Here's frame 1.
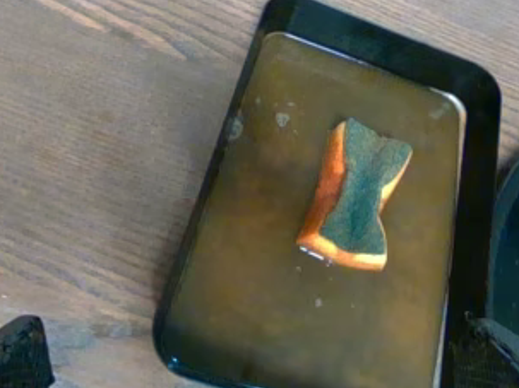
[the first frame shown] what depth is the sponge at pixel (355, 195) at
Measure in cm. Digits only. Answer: 35.8
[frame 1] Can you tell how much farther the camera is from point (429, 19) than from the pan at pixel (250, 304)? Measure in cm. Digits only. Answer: 12.8
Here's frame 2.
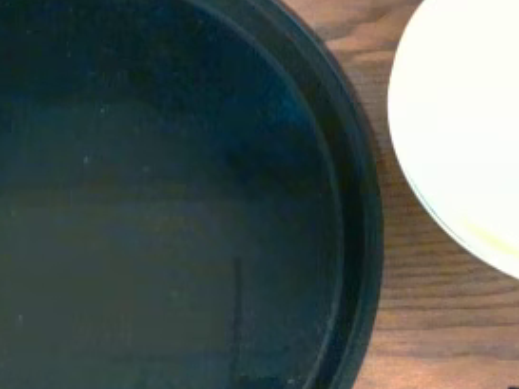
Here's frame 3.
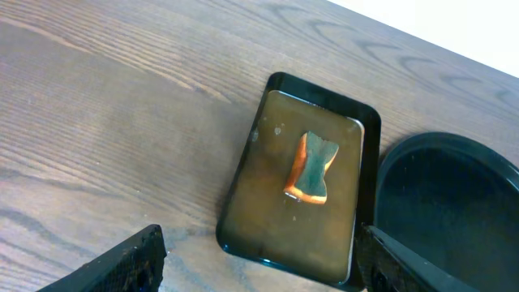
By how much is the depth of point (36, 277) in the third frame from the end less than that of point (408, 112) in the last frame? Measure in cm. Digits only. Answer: 16.3
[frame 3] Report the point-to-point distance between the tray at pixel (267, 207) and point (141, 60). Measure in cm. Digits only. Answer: 29.3
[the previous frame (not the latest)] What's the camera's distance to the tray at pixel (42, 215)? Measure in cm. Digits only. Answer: 32.3
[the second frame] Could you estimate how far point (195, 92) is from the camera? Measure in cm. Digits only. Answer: 34.6
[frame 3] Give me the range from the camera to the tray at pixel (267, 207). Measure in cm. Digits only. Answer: 34.7
